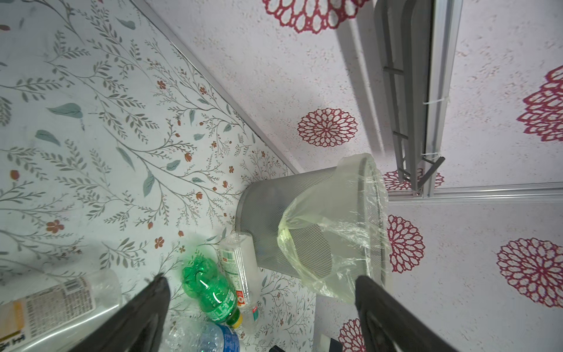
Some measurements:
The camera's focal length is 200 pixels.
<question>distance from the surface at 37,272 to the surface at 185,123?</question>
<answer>Looks like 10.8 inches.</answer>
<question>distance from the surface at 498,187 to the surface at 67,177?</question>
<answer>Looks like 42.9 inches.</answer>
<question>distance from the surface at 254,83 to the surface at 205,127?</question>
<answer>Looks like 6.6 inches.</answer>
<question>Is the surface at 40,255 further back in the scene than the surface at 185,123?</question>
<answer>No</answer>
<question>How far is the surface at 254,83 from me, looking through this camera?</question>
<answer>Maybe 19.2 inches.</answer>
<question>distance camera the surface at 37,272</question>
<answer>8.5 inches from the camera.</answer>
